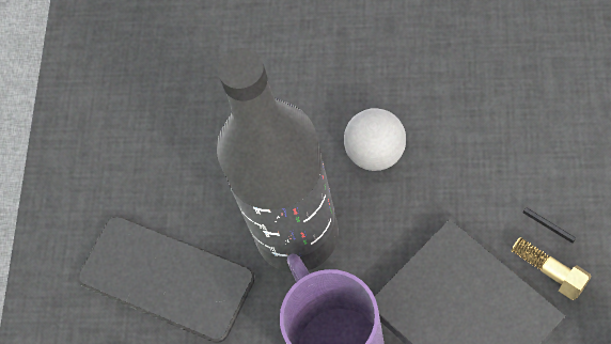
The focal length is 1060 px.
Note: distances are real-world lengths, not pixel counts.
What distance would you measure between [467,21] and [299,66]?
17.0 centimetres

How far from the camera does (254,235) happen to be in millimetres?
895

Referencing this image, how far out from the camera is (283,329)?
82.1cm

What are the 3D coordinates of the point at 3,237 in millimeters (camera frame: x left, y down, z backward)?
(528, 115, -1869)

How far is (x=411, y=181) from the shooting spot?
3.180 ft

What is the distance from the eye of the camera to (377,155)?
935mm

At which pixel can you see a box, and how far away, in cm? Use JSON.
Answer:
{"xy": [466, 314], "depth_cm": 88.8}

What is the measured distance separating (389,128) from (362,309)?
0.530 ft

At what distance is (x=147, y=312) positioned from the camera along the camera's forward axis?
3.080ft

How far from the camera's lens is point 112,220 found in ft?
3.210

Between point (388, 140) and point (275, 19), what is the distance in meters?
0.204

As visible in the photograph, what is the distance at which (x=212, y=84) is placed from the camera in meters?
1.035

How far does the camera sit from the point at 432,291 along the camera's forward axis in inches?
35.45

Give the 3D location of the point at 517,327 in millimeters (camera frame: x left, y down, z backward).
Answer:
(-178, 130, -879)

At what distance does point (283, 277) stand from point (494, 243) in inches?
7.49
